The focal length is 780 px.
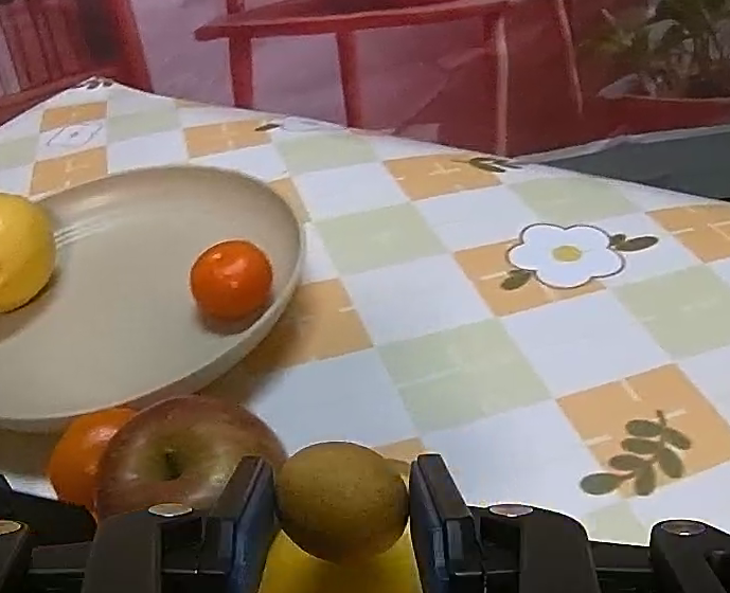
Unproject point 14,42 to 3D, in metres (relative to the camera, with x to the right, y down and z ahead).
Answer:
(-0.389, -0.283, 0.789)

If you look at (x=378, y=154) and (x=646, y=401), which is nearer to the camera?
(x=646, y=401)

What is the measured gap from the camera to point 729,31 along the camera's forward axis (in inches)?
39.34

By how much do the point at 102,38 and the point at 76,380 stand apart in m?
0.606

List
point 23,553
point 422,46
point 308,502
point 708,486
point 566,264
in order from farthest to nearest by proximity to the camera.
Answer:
point 422,46 → point 566,264 → point 708,486 → point 308,502 → point 23,553

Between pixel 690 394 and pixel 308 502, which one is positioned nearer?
pixel 308 502

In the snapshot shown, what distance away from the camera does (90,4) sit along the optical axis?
31.12 inches

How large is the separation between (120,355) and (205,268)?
0.181 feet

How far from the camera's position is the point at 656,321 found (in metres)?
0.332

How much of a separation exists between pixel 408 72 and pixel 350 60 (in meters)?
0.074

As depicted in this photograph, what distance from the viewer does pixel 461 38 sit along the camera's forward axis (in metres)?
0.928

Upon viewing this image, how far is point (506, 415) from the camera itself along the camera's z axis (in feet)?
0.977

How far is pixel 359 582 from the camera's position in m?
0.190

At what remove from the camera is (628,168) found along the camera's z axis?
1.105 metres

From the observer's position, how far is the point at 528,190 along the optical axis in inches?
17.09

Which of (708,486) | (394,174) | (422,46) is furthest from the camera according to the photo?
(422,46)

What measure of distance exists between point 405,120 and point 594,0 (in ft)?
0.968

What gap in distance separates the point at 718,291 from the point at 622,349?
0.217 feet

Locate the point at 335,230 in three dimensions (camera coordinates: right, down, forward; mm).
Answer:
(-16, -35, 417)

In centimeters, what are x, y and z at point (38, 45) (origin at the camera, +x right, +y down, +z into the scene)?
(-36.2, -28.0, 79.7)

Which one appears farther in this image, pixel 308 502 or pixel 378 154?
pixel 378 154

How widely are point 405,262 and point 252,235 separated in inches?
3.07

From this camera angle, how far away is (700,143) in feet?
3.639
